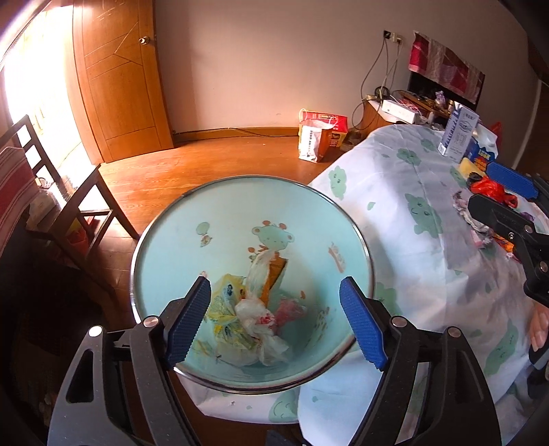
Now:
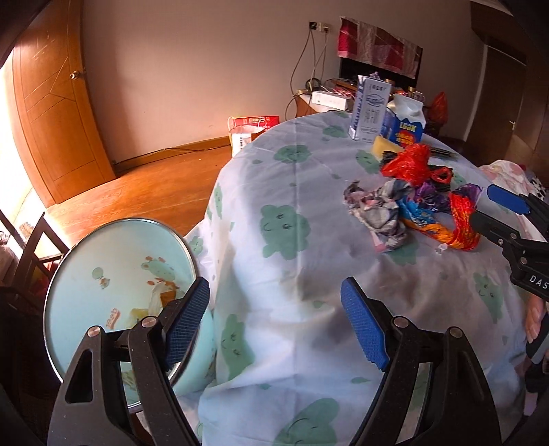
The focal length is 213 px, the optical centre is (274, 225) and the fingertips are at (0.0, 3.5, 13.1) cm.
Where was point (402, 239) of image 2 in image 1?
[491, 241]
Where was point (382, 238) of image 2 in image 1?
[480, 236]
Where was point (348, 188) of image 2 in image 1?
[454, 195]
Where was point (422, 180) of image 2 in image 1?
[500, 201]
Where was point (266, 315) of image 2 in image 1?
[416, 281]
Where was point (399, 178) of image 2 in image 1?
[484, 196]
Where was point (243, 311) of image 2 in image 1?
[390, 279]
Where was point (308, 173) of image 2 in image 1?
[425, 175]
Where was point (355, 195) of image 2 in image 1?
[460, 201]
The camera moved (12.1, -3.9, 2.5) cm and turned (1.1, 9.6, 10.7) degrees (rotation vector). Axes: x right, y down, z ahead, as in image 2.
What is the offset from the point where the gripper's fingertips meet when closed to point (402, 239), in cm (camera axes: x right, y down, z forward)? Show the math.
Same point in image 1: (491, 241)
Lens distortion: too large to triangulate
Depth: about 17.7 cm
Right of the camera: about 12.2 cm
Down from the camera: about 1.4 cm
From the fingertips = (right, down, depth) - fingertips = (12.2, 1.4, 17.7) - (0.0, 3.5, 13.1) = (12.2, -2.1, 4.6) cm
Would closing now pinch that exact spot? no
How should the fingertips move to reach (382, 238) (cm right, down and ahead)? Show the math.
Same point in image 1: (480, 236)
Lens distortion: too large to triangulate
Depth: about 18.3 cm
Right of the camera: about 10.2 cm
Down from the camera: about 1.2 cm
From the fingertips = (right, down, depth) - fingertips = (10.2, 1.2, 18.3) - (0.0, 3.5, 13.1) = (10.2, -2.3, 5.2) cm
Would closing now pinch that exact spot? no
